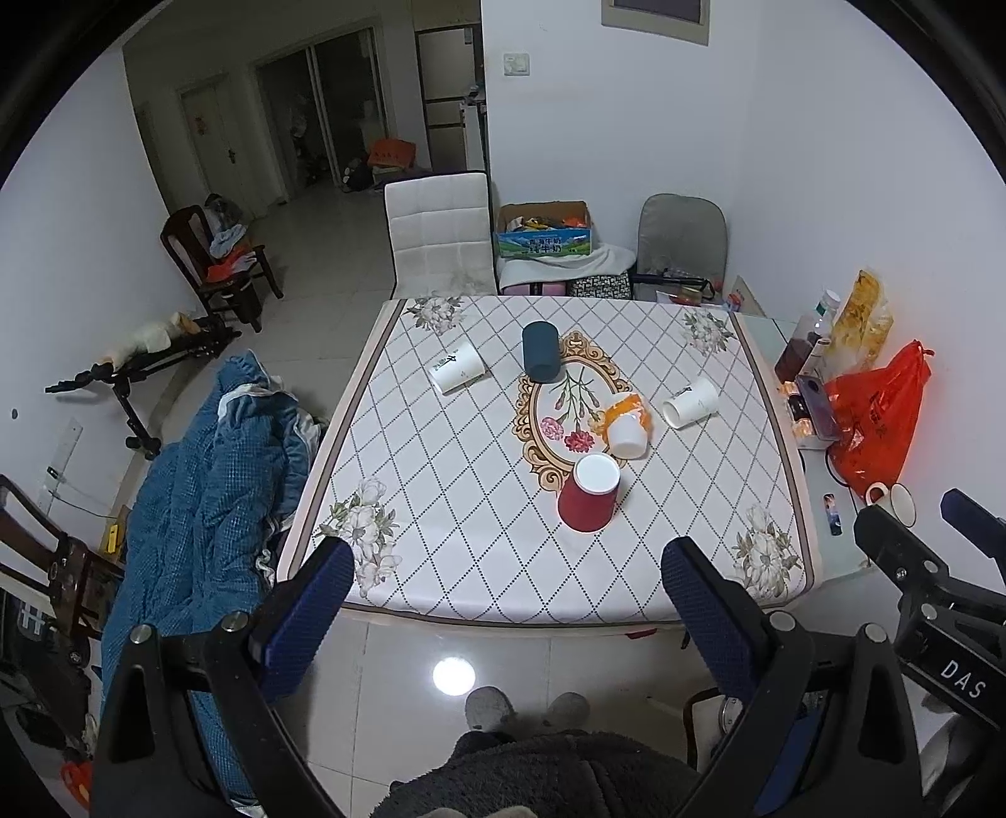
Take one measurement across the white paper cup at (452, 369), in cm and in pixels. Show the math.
Actual span ≈ 9.8 cm
Opposite edges: (432, 382), (478, 354)
Span in the image = √((478 - 432)² + (382 - 354)²) = 54 px
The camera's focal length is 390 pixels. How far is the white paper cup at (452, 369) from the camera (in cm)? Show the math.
Depth = focal length × actual span / span in the image = 390 × 9.8 / 54 = 70.8 cm
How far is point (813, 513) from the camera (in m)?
0.535
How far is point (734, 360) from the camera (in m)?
0.755
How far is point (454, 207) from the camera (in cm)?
128.2
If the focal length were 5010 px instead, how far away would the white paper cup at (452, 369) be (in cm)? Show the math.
Depth = focal length × actual span / span in the image = 5010 × 9.8 / 54 = 909.2 cm
